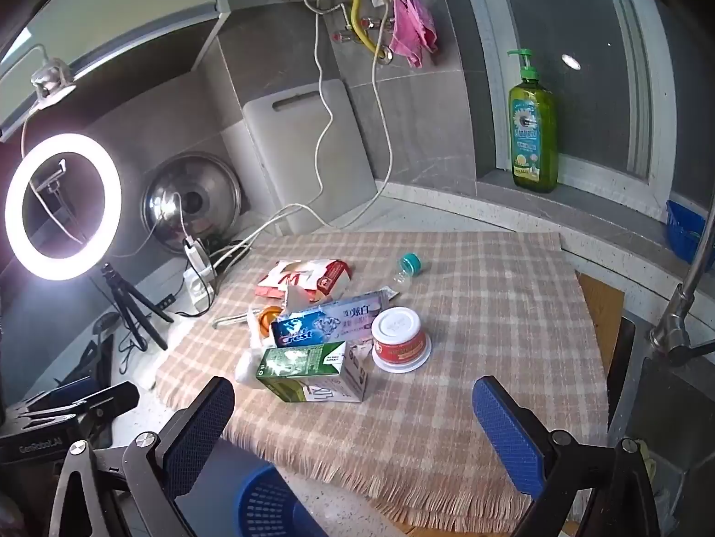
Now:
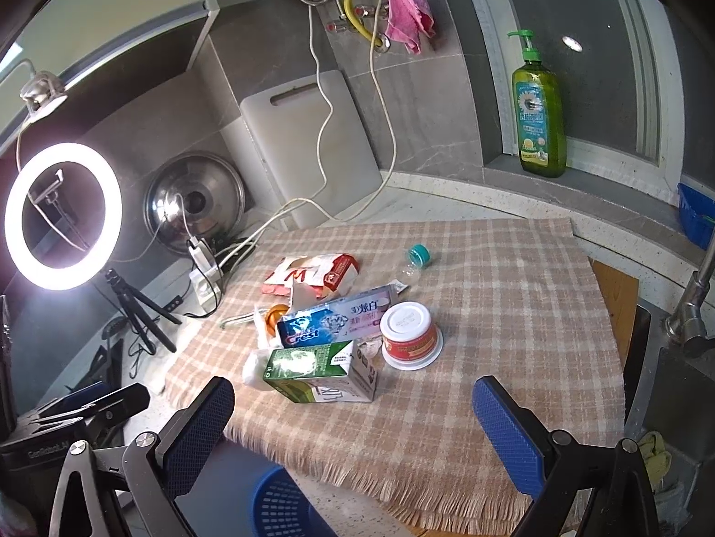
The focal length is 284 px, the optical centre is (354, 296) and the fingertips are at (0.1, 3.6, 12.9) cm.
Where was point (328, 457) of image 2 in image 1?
[318, 454]
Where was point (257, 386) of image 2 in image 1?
[250, 384]
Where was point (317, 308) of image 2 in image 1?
[310, 310]
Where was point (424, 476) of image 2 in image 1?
[412, 474]
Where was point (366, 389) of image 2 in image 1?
[357, 390]
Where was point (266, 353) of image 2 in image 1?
[260, 352]
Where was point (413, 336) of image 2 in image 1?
[403, 339]
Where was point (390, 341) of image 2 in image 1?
[381, 344]
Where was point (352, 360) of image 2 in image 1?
[344, 360]
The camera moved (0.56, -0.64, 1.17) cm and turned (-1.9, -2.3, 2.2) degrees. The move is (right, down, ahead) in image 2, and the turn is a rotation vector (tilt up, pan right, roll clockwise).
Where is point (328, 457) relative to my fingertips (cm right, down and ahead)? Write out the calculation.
Same point in image 1: (318, 454)
Lens distortion: large, but it has little effect on this depth
With the camera's turn undone = (318, 454) rotated by (1.9, 2.3, -2.2) degrees = (336, 442)
Shift in y = 442 - 457 = -15 px
Pixels from centre = 442 - 296 = 146 px
Depth = (focal length * move down - pixels from centre * move ahead) / shift = (284 * (-0.64) - 146 * 1.17) / (-15) = (-181.76 - 170.82) / (-15) = -352.58 / (-15) = 23.5 cm
Right of the camera ≈ -2.4 cm
Down from the camera ≈ 15.1 cm
From the fingertips = (right, down, depth) - fingertips = (-2.4, 15.1, 23.5) - (0.1, 3.6, 12.9) = (-2.5, 11.5, 10.6) cm
Would the fingertips close on that exact spot? no
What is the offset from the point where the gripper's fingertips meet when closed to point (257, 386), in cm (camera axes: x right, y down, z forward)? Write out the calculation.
Same point in image 1: (250, 384)
Lens distortion: too large to triangulate
Depth by eye ≈ 29.8 cm
Right of the camera ≈ -10.9 cm
Down from the camera ≈ 10.2 cm
From the fingertips = (right, down, depth) - fingertips = (-10.9, 10.2, 29.8) - (0.1, 3.6, 12.9) = (-11.0, 6.6, 16.9) cm
Would the fingertips close on that exact spot? no
